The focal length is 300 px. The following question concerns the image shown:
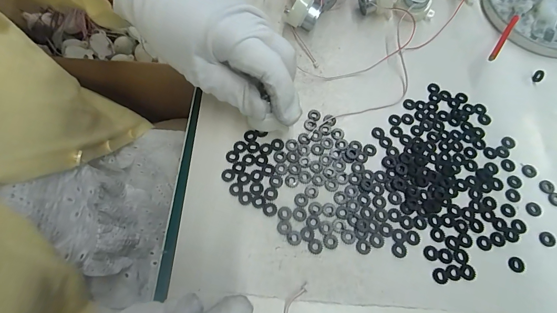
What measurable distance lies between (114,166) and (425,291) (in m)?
0.310

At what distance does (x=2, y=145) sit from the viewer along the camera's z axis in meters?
0.183

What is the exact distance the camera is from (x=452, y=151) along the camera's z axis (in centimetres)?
25.0

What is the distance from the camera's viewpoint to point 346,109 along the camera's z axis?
0.263m

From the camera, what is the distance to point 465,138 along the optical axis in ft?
0.840

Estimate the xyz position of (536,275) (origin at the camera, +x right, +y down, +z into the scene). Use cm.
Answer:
(18.6, 8.6, 21.6)

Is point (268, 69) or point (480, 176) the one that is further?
point (480, 176)

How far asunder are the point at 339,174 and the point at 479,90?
160mm

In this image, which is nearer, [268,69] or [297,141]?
[268,69]

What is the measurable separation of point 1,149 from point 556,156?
40.8 cm

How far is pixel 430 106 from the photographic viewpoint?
26.7 centimetres

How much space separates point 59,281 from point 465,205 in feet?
1.043

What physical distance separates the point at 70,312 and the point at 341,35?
0.371 metres

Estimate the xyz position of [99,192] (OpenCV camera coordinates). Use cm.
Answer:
(-16.2, 3.2, 27.0)

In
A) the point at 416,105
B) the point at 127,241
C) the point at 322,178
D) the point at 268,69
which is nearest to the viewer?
the point at 268,69

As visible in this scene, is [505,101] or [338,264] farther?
[505,101]

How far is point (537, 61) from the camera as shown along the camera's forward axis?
11.41 inches

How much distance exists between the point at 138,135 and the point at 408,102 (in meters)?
0.317

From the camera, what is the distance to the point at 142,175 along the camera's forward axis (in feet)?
1.184

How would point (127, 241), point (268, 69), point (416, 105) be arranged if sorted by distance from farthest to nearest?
point (127, 241)
point (416, 105)
point (268, 69)

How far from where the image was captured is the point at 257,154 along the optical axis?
24.3 cm

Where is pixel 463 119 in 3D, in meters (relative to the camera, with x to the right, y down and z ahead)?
(0.162, -0.032, 0.262)

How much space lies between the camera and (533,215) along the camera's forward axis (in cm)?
23.2
